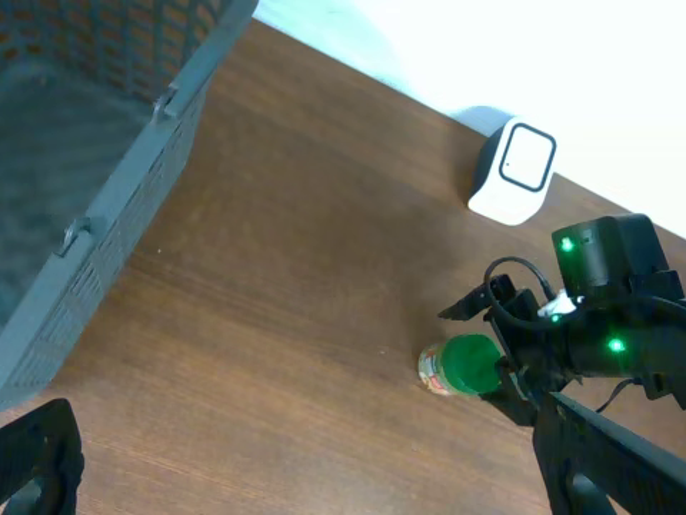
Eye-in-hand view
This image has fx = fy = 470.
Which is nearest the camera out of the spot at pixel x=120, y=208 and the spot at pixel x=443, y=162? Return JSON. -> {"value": "spot at pixel x=120, y=208"}
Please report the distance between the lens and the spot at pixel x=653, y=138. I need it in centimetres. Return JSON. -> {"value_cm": 68.6}
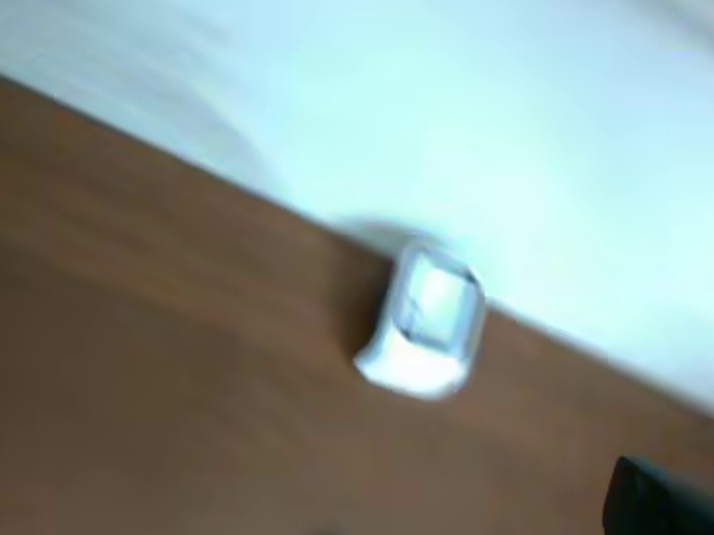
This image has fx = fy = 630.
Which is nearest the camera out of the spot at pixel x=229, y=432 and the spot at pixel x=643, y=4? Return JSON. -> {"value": "spot at pixel x=643, y=4"}
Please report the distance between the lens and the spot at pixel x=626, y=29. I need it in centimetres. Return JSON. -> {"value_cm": 41.7}
